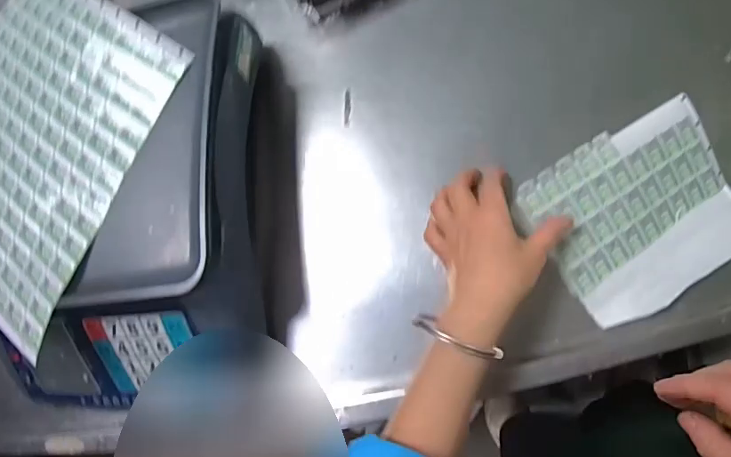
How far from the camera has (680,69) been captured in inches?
18.66

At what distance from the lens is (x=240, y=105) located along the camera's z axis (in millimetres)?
475

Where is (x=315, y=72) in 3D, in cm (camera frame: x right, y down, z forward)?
(-5.7, -15.3, 53.8)

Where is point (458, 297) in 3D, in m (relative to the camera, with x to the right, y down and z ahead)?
(0.066, 0.049, 0.386)

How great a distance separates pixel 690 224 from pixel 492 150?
0.664 ft

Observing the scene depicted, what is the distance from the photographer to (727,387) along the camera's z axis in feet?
0.745

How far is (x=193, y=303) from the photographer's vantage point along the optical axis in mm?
415

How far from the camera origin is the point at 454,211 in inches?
17.13

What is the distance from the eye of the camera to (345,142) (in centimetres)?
52.6

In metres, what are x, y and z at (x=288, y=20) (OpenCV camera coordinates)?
(-0.095, -0.215, 0.555)

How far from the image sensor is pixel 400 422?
342 mm

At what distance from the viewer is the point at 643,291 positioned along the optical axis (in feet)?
1.436

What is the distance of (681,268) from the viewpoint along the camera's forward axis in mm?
433
